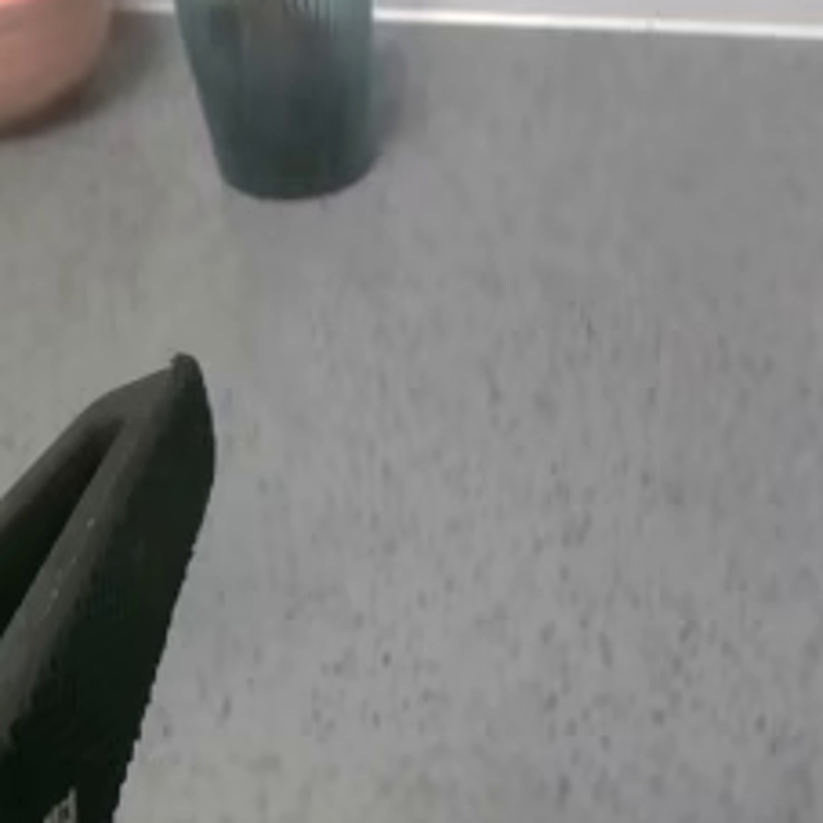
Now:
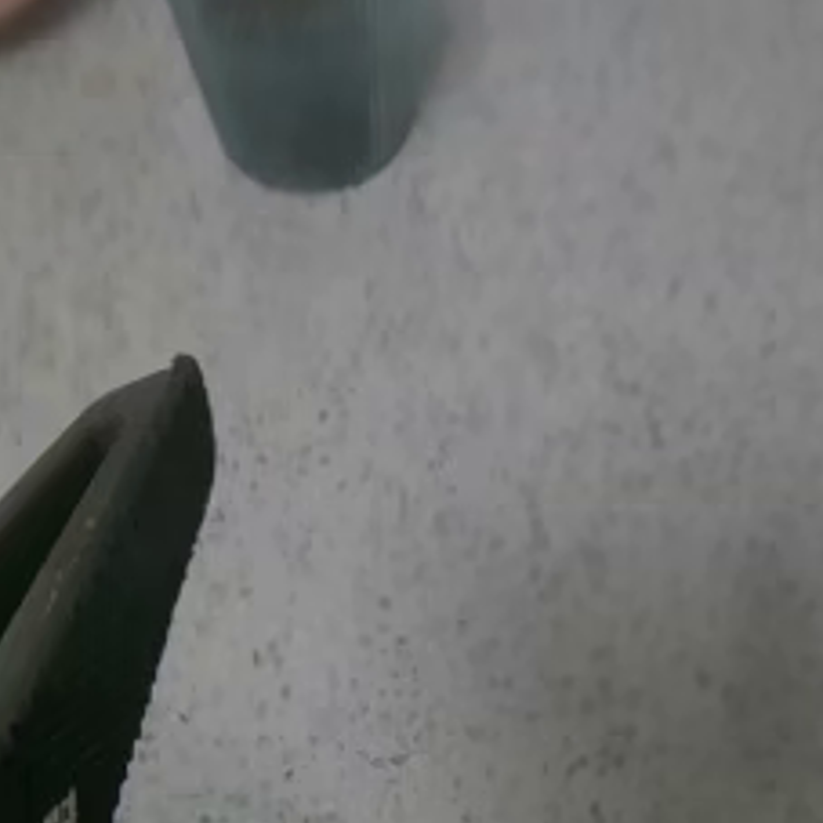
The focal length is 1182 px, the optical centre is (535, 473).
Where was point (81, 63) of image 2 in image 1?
[106, 136]
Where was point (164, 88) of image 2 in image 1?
[174, 147]
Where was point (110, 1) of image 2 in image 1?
[131, 99]
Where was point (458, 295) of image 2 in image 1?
[419, 256]
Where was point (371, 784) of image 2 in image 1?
[364, 562]
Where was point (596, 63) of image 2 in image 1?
[520, 118]
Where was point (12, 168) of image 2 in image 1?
[50, 198]
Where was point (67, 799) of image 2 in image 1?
on the gripper
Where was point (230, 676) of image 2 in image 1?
[238, 497]
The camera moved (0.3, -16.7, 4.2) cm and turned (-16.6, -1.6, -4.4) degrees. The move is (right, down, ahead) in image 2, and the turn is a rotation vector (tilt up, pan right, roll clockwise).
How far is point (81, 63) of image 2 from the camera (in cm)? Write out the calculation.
Match in image 1: (106, 136)
Lens distortion: small
With the camera's turn undone = (106, 136) rotated by (16.6, 1.6, 4.4) degrees = (129, -312)
Parallax in y = -312 − 63 = -375 px
Pixels from centre = -312 − 473 = -785 px
Depth = (focal length × move down − pixels from centre × move ahead) ÷ parallax = (1182 × (-16.7) − (-785) × 4.2) ÷ (-375) = (-19739.4 − (-3297)) ÷ (-375) = -16442.4 ÷ (-375) = 43.8 cm
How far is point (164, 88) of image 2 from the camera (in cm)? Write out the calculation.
Match in image 1: (174, 147)
Lens distortion: small
With the camera's turn undone = (174, 147) rotated by (16.6, 1.6, 4.4) degrees = (206, -292)
Parallax in y = -292 − 88 = -380 px
Pixels from centre = -292 − 473 = -765 px
Depth = (focal length × move down − pixels from centre × move ahead) ÷ parallax = (1182 × (-16.7) − (-765) × 4.2) ÷ (-380) = (-19739.4 − (-3213)) ÷ (-380) = -16526.4 ÷ (-380) = 43.5 cm
